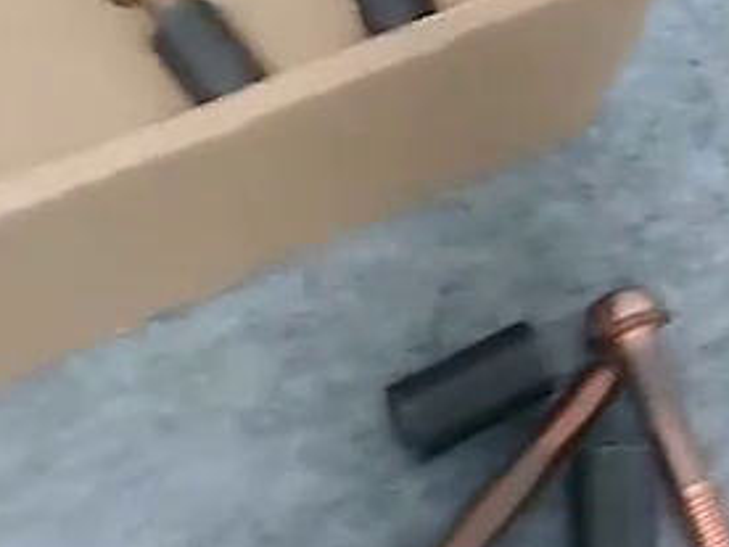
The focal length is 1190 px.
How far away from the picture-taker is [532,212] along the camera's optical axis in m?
0.284

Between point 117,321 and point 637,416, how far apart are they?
0.374 feet

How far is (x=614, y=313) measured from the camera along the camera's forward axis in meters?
0.257

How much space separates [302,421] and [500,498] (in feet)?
0.155

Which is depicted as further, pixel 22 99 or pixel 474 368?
pixel 22 99

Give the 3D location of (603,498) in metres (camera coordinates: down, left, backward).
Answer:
(0.047, -0.049, -0.242)

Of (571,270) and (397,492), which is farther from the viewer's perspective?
(571,270)

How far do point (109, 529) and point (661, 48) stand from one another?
17.6 centimetres

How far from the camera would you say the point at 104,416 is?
26.2cm

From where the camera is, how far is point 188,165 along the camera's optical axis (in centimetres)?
21.7

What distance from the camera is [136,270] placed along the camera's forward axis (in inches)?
9.61

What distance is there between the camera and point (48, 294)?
0.237 m

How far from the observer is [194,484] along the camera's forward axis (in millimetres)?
256

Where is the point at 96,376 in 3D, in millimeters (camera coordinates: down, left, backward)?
(22, 57, -265)

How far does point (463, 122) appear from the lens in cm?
25.3

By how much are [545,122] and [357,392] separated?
0.246ft

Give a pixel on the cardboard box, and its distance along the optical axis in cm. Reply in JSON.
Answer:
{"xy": [199, 233], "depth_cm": 24.1}

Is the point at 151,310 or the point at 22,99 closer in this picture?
the point at 151,310
